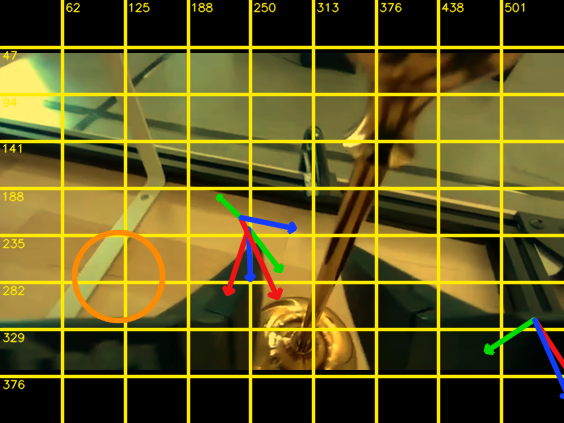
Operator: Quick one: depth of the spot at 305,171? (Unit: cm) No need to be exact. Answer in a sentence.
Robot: The camera is separated from the spot at 305,171 by 23 centimetres.
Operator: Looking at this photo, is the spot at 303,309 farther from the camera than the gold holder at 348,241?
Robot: Yes
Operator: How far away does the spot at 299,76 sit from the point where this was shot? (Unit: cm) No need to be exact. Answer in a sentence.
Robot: In this image, the depth of the spot at 299,76 is roughly 213 centimetres.
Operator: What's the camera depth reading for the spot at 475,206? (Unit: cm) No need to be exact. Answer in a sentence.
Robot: The spot at 475,206 appears at a camera distance of 22 centimetres.
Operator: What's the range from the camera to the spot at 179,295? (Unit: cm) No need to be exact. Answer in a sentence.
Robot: Along the camera's viewing axis, the spot at 179,295 is 18 centimetres out.
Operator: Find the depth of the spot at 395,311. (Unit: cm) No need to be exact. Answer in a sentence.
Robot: From the lens, the spot at 395,311 is about 7 centimetres away.
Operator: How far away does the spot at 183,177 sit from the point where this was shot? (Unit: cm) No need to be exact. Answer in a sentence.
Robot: The distance from the camera to the spot at 183,177 is 24 centimetres.
